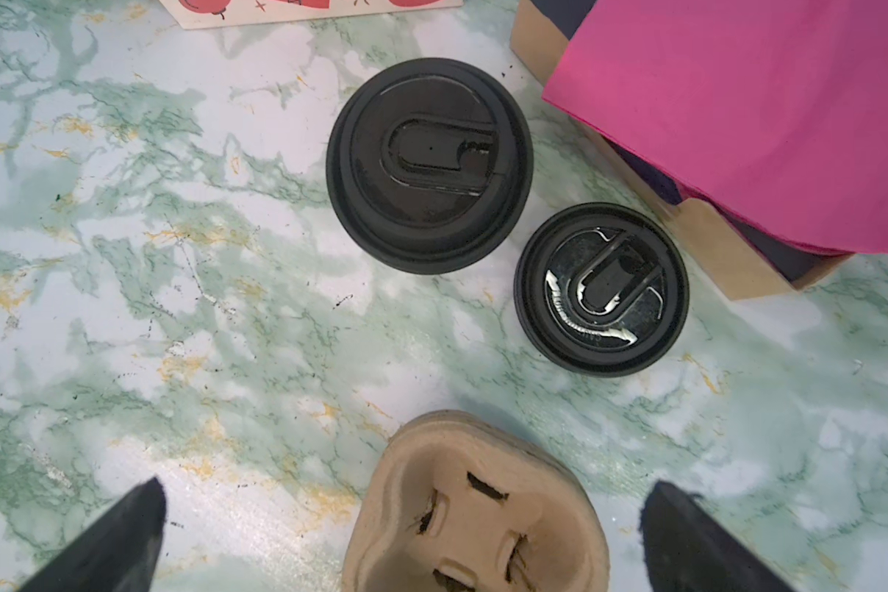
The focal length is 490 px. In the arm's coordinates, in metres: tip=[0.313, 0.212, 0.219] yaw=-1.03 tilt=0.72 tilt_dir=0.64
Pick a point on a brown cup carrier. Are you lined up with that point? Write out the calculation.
Brown cup carrier: pixel (475, 580)
Going straight down, the gripper lands at: (419, 424)
Gap right in the picture ≈ 0.024 m
Gap up in the picture ≈ -0.073 m
Picture right, in the arm's axes = (cos(yaw), sin(yaw)) = (cos(-1.03), sin(-1.03)) = (0.515, -0.857)
Picture up, in the arm's axes = (-sin(yaw), cos(yaw)) = (0.857, 0.515)
Move = gap right × picture right + gap up × picture up = 0.024 × (0.515, -0.857) + (-0.073) × (0.857, 0.515) = (-0.050, -0.058) m
Target = tip + move = (0.313, 0.212) + (-0.050, -0.058) = (0.263, 0.154) m
Length of the move = √((-0.050)² + (-0.058)²) = 0.077 m
Lined up (within 0.02 m)? 0.077 ≥ 0.02, so no
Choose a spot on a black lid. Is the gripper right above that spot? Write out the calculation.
Black lid: pixel (431, 142)
Going straight down, the gripper lands at: (419, 424)
Gap right in the picture ≈ 0.009 m
Gap up in the picture ≈ 0.106 m
Picture right, in the arm's axes = (cos(yaw), sin(yaw)) = (cos(-1.03), sin(-1.03)) = (0.515, -0.857)
Picture up, in the arm's axes = (-sin(yaw), cos(yaw)) = (0.857, 0.515)
Move = gap right × picture right + gap up × picture up = 0.009 × (0.515, -0.857) + 0.106 × (0.857, 0.515) = (0.095, 0.047) m
Target = tip + move = (0.313, 0.212) + (0.095, 0.047) = (0.408, 0.259) m
Length of the move = √(0.095² + 0.047²) = 0.106 m
Lined up (within 0.02 m)? 0.106 ≥ 0.02, so no
